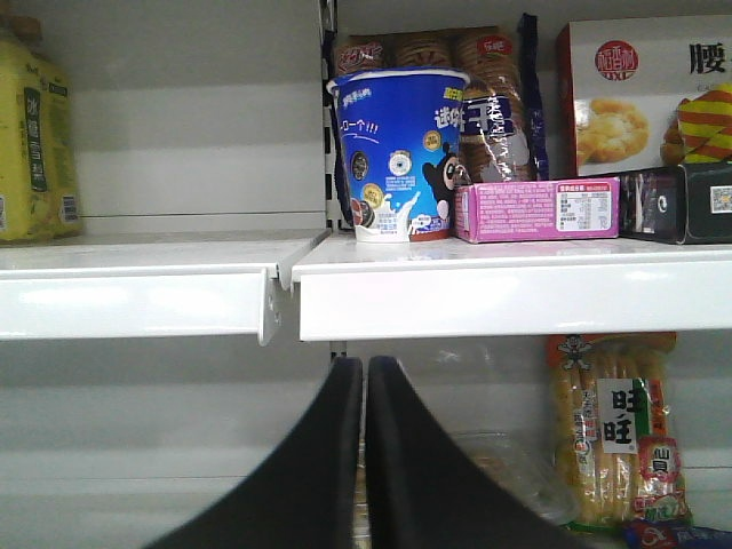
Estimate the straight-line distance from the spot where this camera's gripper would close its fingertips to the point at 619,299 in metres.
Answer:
0.153

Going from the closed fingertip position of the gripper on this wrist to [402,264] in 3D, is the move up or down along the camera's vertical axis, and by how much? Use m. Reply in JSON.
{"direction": "up", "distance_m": 0.026}

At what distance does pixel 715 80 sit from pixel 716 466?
0.402 metres

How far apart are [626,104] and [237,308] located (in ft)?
1.412

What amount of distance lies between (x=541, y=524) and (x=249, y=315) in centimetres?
21.1

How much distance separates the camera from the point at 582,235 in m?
0.328

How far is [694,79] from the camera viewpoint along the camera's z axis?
0.524m

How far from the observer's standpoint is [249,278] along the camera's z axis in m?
0.266

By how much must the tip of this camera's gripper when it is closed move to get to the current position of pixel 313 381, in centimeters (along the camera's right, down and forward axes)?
(-5.9, 11.0, 51.1)

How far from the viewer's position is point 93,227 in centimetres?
61.1

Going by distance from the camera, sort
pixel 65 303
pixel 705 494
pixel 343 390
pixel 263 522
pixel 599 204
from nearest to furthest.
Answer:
pixel 263 522 → pixel 343 390 → pixel 65 303 → pixel 599 204 → pixel 705 494

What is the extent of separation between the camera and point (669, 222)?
28.1cm

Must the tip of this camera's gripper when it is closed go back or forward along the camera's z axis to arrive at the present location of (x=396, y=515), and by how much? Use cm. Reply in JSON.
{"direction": "back", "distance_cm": 5.5}

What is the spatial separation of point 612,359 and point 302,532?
22.29 inches

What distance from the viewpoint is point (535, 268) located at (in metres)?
0.237

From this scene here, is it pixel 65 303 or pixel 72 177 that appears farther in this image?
pixel 72 177

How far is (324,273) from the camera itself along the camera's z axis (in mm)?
242

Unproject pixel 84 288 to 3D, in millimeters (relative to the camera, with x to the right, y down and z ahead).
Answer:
(-133, 16, 270)

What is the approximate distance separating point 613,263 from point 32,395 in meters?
0.648

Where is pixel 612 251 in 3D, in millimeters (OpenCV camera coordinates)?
(107, -2, 250)

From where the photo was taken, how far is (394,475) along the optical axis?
0.075 metres

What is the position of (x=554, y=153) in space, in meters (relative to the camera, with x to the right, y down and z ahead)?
(0.192, -0.104, 0.585)

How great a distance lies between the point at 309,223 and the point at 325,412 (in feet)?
1.727

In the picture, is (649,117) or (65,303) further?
(649,117)

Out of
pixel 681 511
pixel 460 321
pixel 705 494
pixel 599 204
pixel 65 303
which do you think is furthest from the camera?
pixel 705 494

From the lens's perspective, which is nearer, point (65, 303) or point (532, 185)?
point (65, 303)

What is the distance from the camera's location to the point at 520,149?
1.590 ft
